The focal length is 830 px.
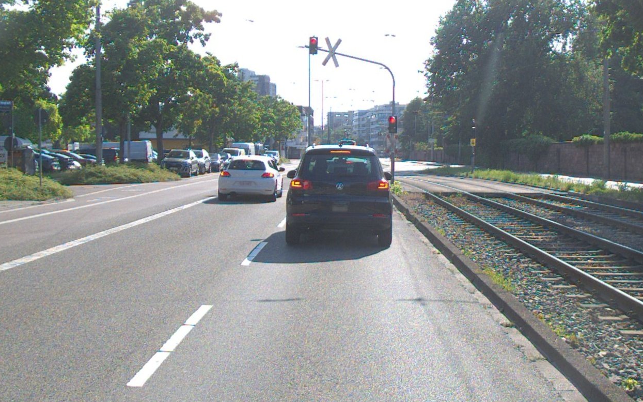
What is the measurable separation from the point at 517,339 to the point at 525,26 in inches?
2860

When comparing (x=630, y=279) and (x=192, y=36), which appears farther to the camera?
(x=192, y=36)

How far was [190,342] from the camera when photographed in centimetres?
674

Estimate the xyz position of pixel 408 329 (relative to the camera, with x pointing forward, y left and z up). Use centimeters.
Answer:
(742, -77, -108)

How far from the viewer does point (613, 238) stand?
1552 cm

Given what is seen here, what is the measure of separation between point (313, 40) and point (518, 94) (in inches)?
1600

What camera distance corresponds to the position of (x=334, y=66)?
36.8m

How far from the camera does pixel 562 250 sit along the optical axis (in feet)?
45.5

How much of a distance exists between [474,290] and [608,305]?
5.16 feet

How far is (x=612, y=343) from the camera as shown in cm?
676

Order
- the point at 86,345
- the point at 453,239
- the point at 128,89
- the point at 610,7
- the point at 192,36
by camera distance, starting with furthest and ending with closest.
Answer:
the point at 192,36
the point at 128,89
the point at 610,7
the point at 453,239
the point at 86,345

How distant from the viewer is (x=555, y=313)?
8165 mm

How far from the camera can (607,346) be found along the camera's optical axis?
6616mm

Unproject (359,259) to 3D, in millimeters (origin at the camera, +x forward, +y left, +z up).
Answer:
(12190, -557, -802)

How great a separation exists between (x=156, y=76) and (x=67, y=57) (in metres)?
20.4

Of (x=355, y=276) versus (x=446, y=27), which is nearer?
(x=355, y=276)

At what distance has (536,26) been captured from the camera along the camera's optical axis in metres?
78.0

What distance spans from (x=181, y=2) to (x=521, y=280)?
50030 millimetres

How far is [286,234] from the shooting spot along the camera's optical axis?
15.7 m

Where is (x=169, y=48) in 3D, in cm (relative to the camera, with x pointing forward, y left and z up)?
(4960, 899, 860)

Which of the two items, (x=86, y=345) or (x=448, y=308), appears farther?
(x=448, y=308)

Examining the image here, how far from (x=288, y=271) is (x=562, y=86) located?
66.9m

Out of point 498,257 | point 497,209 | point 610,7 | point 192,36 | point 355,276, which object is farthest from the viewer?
point 192,36
